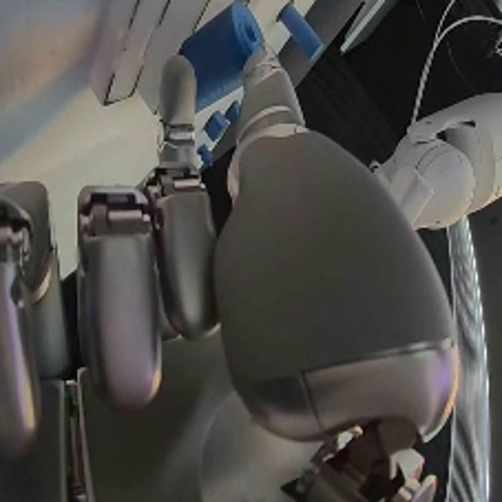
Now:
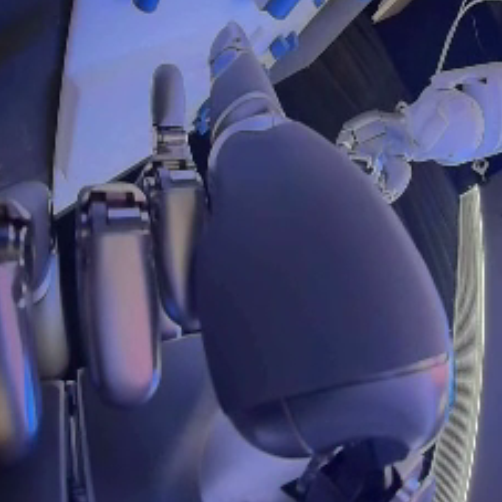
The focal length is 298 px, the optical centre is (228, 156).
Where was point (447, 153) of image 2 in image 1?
[436, 220]
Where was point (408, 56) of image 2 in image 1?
[379, 89]
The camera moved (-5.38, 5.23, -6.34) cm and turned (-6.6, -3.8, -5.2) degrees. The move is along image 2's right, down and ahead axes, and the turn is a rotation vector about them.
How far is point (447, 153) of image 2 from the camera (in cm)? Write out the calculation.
In image 1: (436, 220)
Lens distortion: too large to triangulate
Depth by eye ≈ 34.2 cm
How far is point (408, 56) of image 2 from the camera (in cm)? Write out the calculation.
In image 1: (379, 89)
Lens distortion: too large to triangulate
Depth by eye ≈ 257.6 cm
